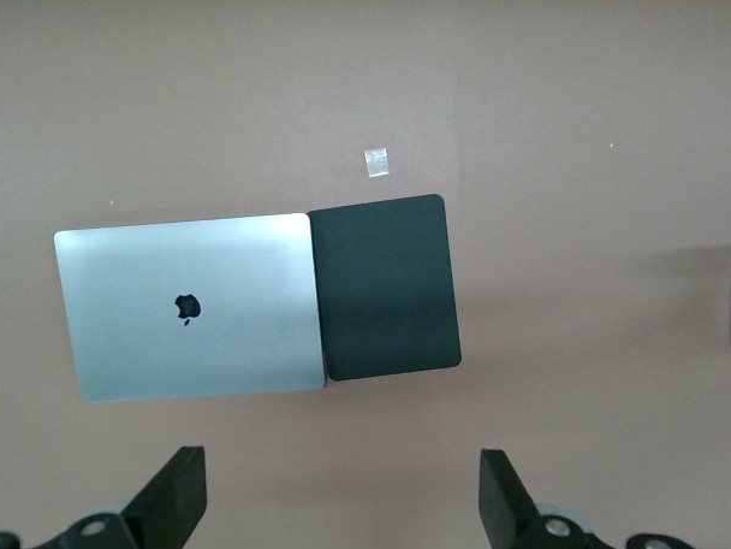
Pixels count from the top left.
Q: Distance of point (598, 66) from the lens?
1) 1.083 m
2) 0.239 m
3) 0.509 m
4) 0.112 m
A: 3
Q: How far away from the viewer does point (556, 212) sit?
1) 0.532 m
2) 0.908 m
A: 1
Q: For this image, determine the depth of point (501, 114).
1) 0.306 m
2) 0.520 m
3) 0.106 m
4) 0.180 m
A: 2
Q: From the camera, how far is point (400, 231)?
1) 0.539 m
2) 0.770 m
A: 1
Q: please estimate depth for point (729, 350)
1) 0.545 m
2) 0.387 m
A: 1
Q: Does the gap between the lens and point (33, 169) exceed 1.3 m?
1) Yes
2) No
A: 2
